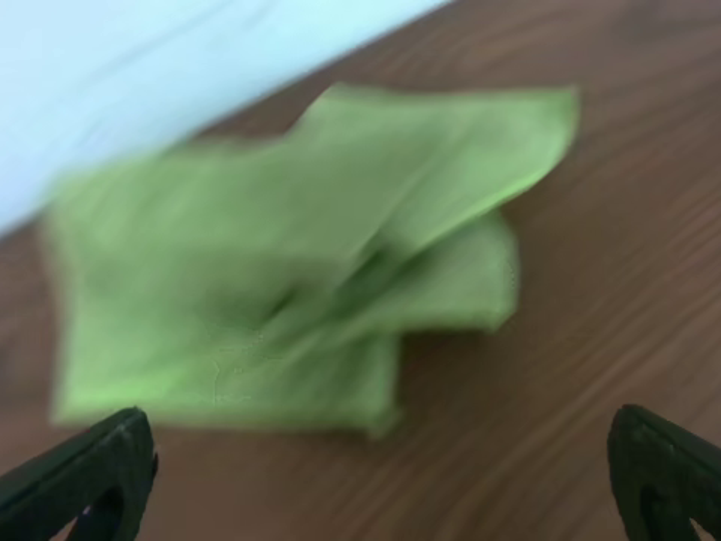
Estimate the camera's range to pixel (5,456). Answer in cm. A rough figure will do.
about 20cm

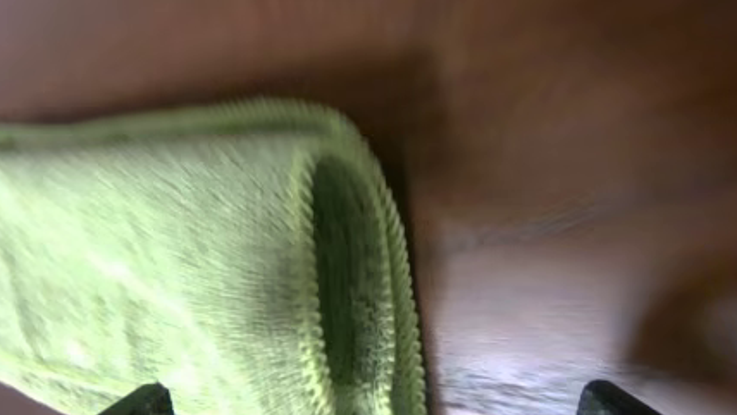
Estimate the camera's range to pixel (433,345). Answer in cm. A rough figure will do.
about 12cm

